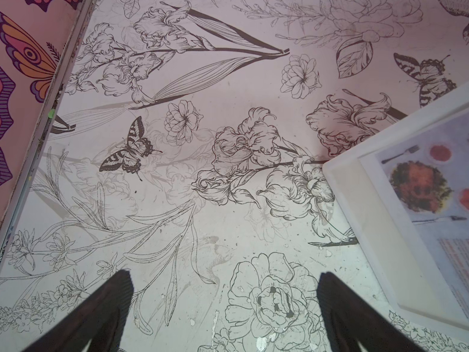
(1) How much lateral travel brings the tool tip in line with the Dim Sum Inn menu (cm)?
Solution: right 15.7 centimeters
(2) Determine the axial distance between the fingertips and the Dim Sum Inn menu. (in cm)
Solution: around 5.8 centimeters
